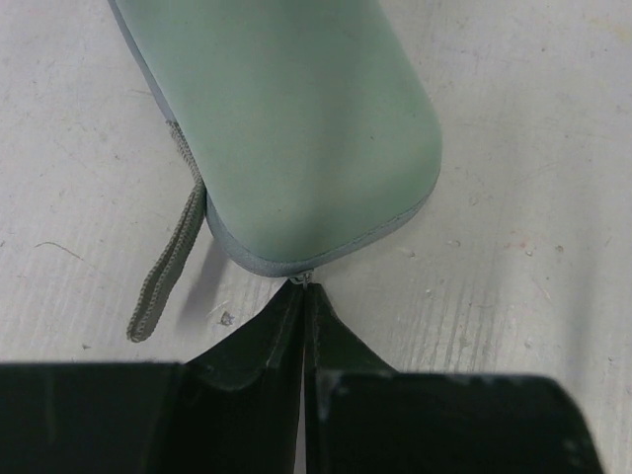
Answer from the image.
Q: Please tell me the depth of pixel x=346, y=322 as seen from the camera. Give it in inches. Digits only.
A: 5.9
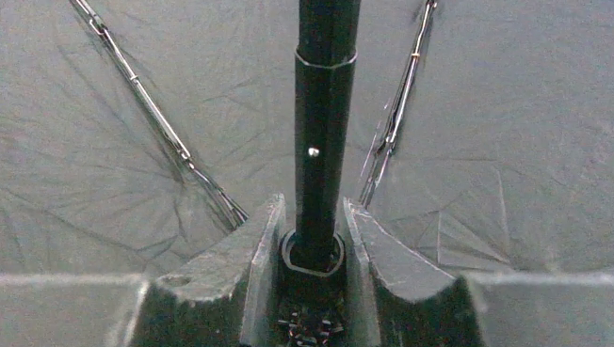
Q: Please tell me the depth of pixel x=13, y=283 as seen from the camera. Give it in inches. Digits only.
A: 1.4
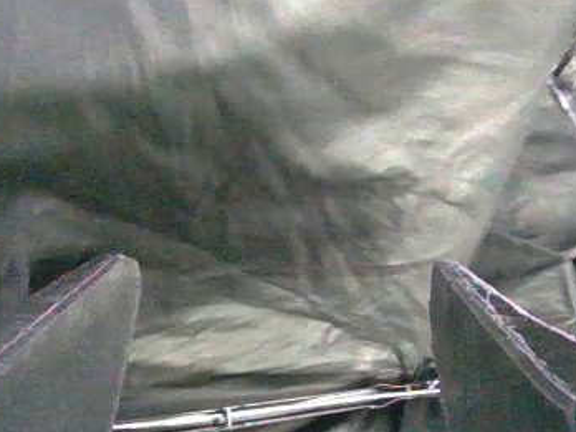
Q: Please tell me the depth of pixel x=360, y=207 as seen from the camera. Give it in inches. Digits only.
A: 7.5
